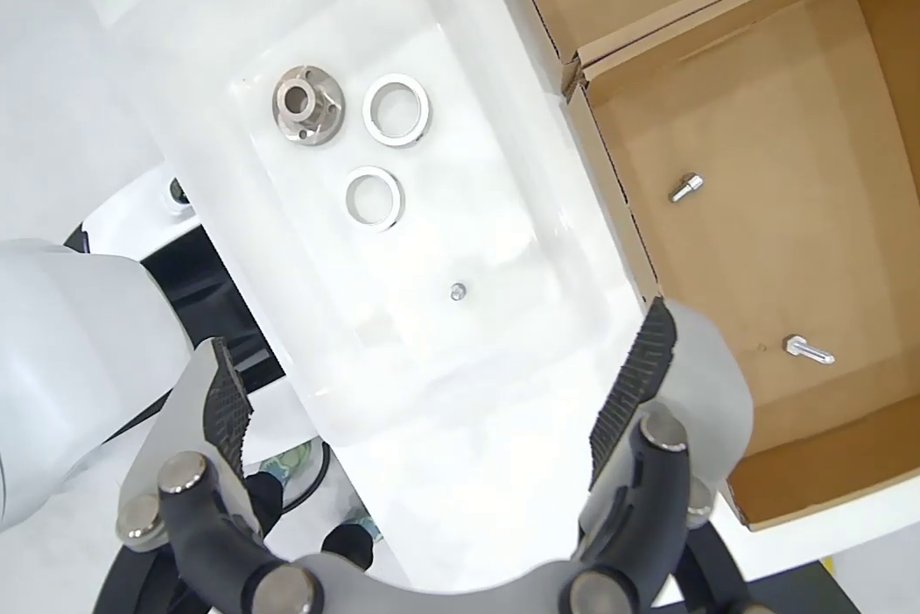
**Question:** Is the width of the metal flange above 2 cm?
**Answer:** Yes

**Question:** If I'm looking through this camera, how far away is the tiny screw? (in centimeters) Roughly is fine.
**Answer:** 34

